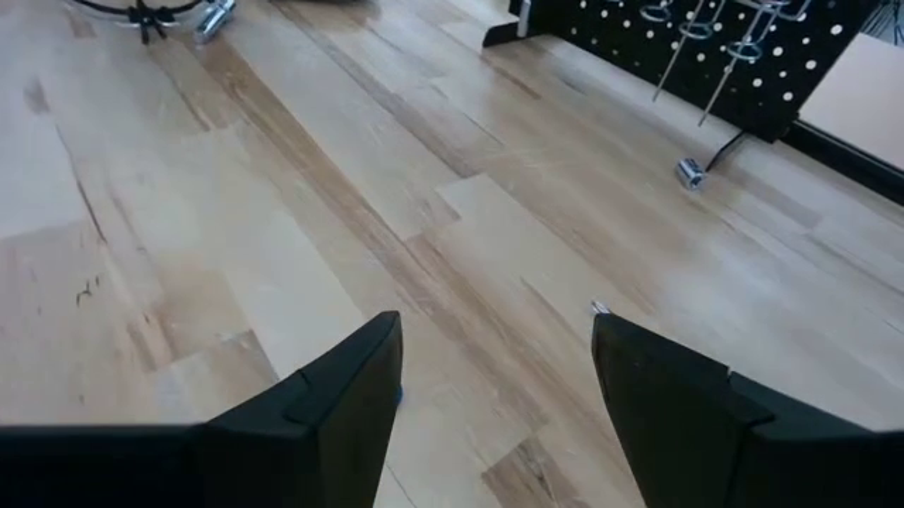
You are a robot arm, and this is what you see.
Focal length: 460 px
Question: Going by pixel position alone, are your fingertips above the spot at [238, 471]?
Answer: yes

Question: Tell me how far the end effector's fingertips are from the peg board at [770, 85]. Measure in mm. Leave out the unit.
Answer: 387

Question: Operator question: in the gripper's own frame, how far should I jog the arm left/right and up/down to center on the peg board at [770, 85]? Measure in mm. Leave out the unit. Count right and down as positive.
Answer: (242, -55)

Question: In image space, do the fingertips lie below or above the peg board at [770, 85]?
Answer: below

